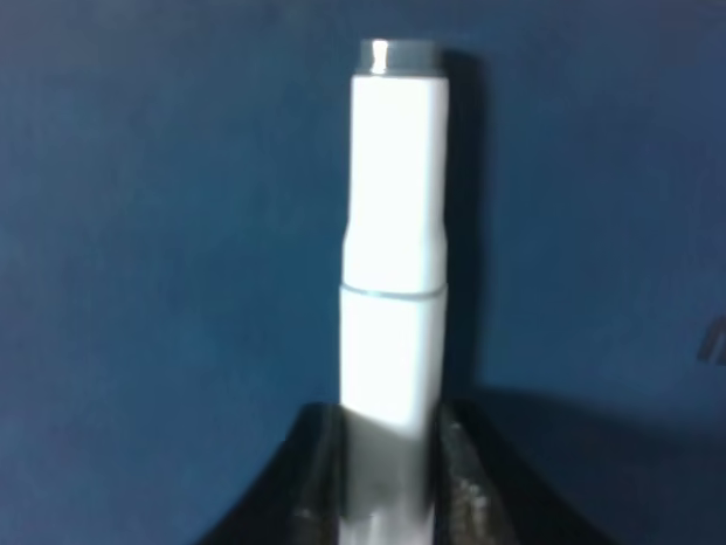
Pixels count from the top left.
1. Does the surface at <415, 11> lie farther from the camera than the surface at <105, 383>? Yes or no?
no
2. Is it the surface at <226, 287> or the surface at <525, 501> that's farther from the camera?
surface at <226, 287>
3. What depth would a depth sensor at the camera report for the pen @ <389, 250>? (in cm) A rough figure will do. Digits only.
10
4. Range to the surface at <713, 383>? (in cm) A rough figure will do. Digits only.
11
5. depth from camera for the surface at <352, 432>
(in cm) A rough figure will do. Digits only.
11
